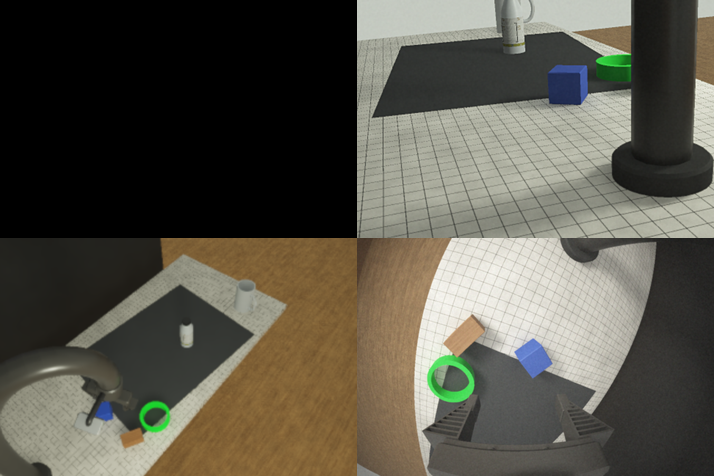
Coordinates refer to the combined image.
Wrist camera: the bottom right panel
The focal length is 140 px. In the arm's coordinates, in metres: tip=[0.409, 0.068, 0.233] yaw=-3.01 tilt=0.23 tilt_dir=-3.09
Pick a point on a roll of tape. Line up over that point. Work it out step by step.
Roll of tape: pixel (446, 393)
Spot straight below the gripper: (500, 352)
Offset right in the image ≈ -0.121 m
Offset up in the image ≈ -0.075 m
Image right, in the arm's axes = (cos(yaw), sin(yaw)) = (cos(-3.01), sin(-3.01)) = (-0.991, -0.131)
Image up, in the arm's axes = (-sin(yaw), cos(yaw)) = (0.131, -0.991)
Move = offset right · image right + offset up · image up = -0.121 · (-0.991, -0.131) + (-0.075) · (0.131, -0.991) = (0.110, 0.090) m
Target = tip + move = (0.409, 0.068) + (0.110, 0.090) = (0.519, 0.158) m
Length of the move = √(0.110² + 0.090²) = 0.142 m
Lined up already (within 0.02 m)? 0.142 ≥ 0.02, so no
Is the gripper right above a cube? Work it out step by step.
Cube: pixel (533, 357)
Spot straight below the gripper: (500, 352)
Offset right in the image ≈ 0.049 m
Offset up in the image ≈ 0.003 m
Image right, in the arm's axes = (cos(yaw), sin(yaw)) = (cos(-3.01), sin(-3.01)) = (-0.991, -0.131)
Image up, in the arm's axes = (-sin(yaw), cos(yaw)) = (0.131, -0.991)
Move = offset right · image right + offset up · image up = 0.049 · (-0.991, -0.131) + 0.003 · (0.131, -0.991) = (-0.048, -0.009) m
Target = tip + move = (0.409, 0.068) + (-0.048, -0.009) = (0.361, 0.059) m
Length of the move = √((-0.048)² + (-0.009)²) = 0.049 m
Lined up (within 0.02 m)? 0.049 ≥ 0.02, so no
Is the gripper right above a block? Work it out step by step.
Block: pixel (464, 335)
Spot straight below the gripper: (500, 352)
Offset right in the image ≈ -0.058 m
Offset up in the image ≈ 0.046 m
Image right, in the arm's axes = (cos(yaw), sin(yaw)) = (cos(-3.01), sin(-3.01)) = (-0.991, -0.131)
Image up, in the arm's axes = (-sin(yaw), cos(yaw)) = (0.131, -0.991)
Move = offset right · image right + offset up · image up = -0.058 · (-0.991, -0.131) + 0.046 · (0.131, -0.991) = (0.064, -0.038) m
Target = tip + move = (0.409, 0.068) + (0.064, -0.038) = (0.473, 0.030) m
Length of the move = √(0.064² + (-0.038)²) = 0.074 m
Lined up (within 0.02 m)? 0.074 ≥ 0.02, so no
